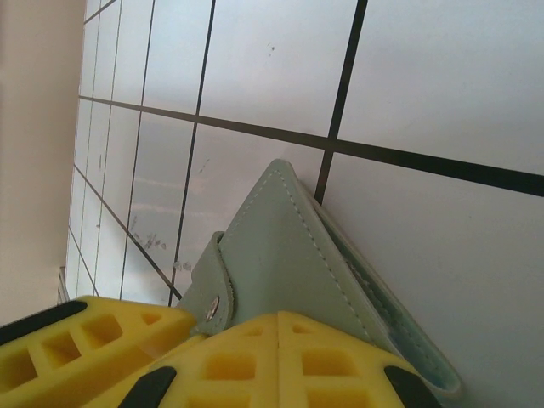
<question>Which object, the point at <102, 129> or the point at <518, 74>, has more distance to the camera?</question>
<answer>The point at <102, 129> is more distant.</answer>
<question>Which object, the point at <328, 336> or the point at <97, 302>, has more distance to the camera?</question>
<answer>The point at <97, 302> is more distant.</answer>
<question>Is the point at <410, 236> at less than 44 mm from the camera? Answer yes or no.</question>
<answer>no</answer>
